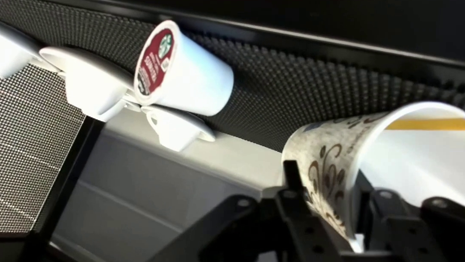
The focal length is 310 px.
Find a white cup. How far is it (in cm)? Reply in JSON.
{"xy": [182, 76], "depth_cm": 17.2}
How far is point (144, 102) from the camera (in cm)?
18.2
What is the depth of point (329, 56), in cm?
15.8
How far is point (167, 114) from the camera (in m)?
0.43
